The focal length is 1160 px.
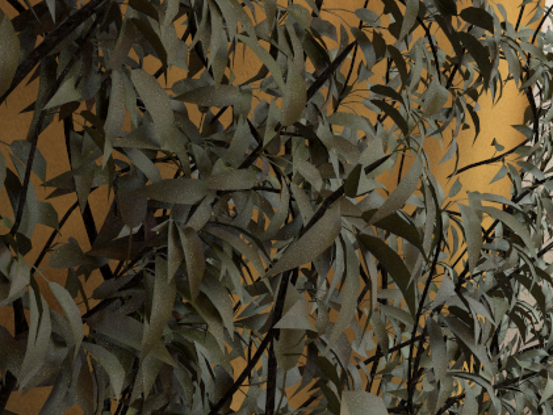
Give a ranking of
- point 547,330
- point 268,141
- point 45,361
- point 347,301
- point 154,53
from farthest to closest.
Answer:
point 547,330 → point 268,141 → point 154,53 → point 45,361 → point 347,301

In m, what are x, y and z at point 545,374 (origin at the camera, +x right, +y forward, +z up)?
(0.35, 1.53, -0.22)

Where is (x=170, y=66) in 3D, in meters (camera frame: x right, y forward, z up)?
(-0.09, 1.01, 0.12)

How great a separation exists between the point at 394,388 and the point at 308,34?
892 millimetres

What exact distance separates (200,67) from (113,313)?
0.37 metres

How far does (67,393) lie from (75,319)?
90mm

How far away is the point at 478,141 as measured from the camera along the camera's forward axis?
263 cm

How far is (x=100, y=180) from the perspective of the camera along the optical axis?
3.39 feet

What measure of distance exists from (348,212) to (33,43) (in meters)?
0.35

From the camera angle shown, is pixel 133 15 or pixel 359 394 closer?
pixel 359 394

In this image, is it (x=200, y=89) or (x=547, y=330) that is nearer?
(x=200, y=89)

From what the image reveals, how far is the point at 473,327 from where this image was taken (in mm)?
1184

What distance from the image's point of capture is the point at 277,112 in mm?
1108

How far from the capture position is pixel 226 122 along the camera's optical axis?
169 cm

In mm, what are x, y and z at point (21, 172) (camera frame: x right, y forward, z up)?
(-203, 929, 28)

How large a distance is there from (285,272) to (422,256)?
0.10 meters

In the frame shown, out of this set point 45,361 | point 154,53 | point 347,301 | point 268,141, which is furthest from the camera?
point 268,141

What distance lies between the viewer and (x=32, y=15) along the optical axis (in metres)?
1.03

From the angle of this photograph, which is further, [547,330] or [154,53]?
[547,330]

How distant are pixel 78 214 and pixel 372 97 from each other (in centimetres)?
40

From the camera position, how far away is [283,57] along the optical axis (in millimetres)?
1186

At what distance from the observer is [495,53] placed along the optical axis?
5.49ft

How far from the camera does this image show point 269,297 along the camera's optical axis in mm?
1406
